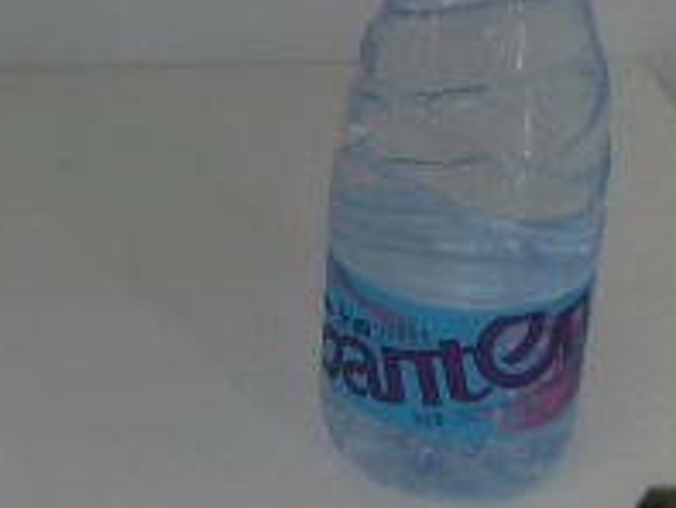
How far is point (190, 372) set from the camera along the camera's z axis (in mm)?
452

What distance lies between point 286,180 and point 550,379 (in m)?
0.18

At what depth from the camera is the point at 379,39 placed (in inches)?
14.80

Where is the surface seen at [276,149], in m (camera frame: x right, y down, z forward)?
(-0.023, -0.039, 0.584)

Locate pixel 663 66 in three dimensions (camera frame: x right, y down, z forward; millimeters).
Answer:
(131, -77, 672)

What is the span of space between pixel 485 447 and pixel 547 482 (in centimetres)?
2.8

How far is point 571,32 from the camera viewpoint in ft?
1.23

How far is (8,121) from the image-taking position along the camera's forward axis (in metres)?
0.59

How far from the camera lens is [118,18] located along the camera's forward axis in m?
0.62

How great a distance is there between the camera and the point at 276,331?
0.47m

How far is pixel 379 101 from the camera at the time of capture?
1.236 feet

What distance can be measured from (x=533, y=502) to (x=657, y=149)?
0.23 meters

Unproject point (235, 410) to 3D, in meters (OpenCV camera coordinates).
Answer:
(-0.028, 0.044, 0.437)

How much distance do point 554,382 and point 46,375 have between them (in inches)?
5.56

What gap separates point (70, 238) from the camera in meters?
0.51

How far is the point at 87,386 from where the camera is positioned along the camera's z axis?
0.44m

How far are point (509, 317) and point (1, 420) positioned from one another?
14.1 cm
